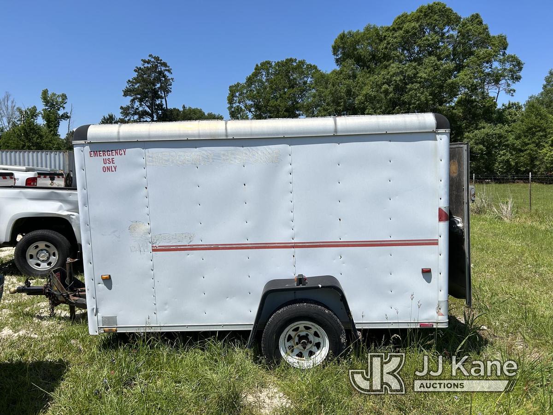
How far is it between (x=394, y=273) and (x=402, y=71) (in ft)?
105

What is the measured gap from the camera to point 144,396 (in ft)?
9.92

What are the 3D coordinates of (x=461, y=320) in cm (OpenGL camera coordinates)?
(243, -148, -469)

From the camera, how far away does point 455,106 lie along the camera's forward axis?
104 feet

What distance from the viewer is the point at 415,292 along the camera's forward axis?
11.2ft

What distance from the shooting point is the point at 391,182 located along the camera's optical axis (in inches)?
132

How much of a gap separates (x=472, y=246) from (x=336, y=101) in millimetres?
30299

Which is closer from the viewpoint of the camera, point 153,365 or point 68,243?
point 153,365

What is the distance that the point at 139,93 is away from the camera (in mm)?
62938

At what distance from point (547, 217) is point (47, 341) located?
42.6 feet

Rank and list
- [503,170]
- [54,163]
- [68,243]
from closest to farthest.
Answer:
[68,243] → [54,163] → [503,170]

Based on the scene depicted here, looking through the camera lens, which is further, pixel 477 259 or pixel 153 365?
pixel 477 259

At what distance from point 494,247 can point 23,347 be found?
344 inches

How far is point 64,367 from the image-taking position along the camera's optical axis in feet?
12.0

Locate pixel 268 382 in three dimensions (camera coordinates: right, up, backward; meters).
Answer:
(-0.07, -1.60, -3.28)

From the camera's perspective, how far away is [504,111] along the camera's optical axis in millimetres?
33281

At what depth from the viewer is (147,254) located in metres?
3.51

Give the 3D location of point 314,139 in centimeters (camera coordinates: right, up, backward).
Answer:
(36, 64, -336)

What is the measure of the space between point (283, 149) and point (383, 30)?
3844 centimetres

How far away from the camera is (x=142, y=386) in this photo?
10.5ft

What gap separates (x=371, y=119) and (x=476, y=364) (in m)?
2.58

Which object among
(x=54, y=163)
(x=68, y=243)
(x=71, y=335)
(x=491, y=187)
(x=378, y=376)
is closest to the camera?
(x=378, y=376)

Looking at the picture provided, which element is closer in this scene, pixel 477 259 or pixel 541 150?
pixel 477 259
